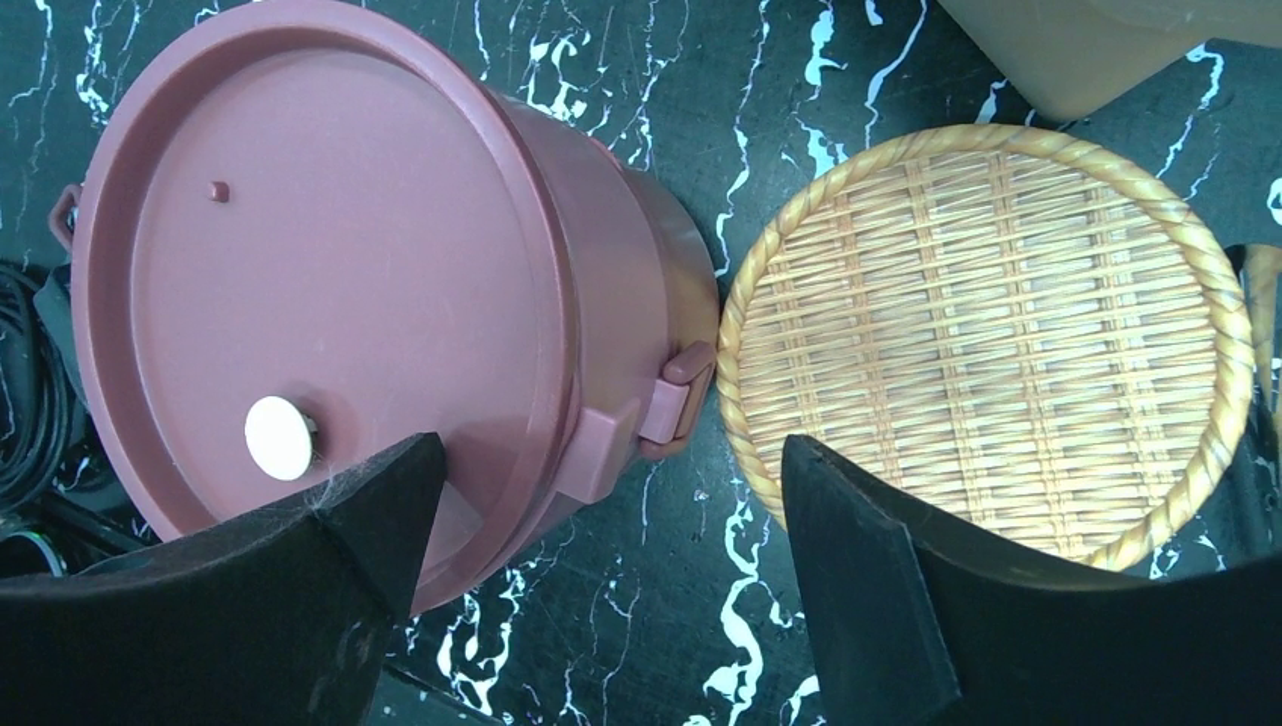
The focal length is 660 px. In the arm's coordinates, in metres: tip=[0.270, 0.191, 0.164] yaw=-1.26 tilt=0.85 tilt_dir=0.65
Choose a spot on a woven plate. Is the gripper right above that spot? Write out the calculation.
Woven plate: pixel (986, 325)
Where the gripper would land: (607, 447)
Error right in the image ≈ 0.096 m
Error up in the image ≈ 0.025 m
Image right, in the arm's axes = (cos(yaw), sin(yaw)) = (cos(-1.26), sin(-1.26)) = (0.306, -0.952)
Image up, in the arm's axes = (-sin(yaw), cos(yaw)) = (0.952, 0.306)
Move = error right · image right + error up · image up = 0.096 · (0.306, -0.952) + 0.025 · (0.952, 0.306) = (0.053, -0.084) m
New position = tip + move = (0.270, 0.191) + (0.053, -0.084) = (0.323, 0.107) m
Distance to move = √(0.053² + (-0.084)²) = 0.099 m
Lined up (within 0.02 m)? 0.099 ≥ 0.02, so no
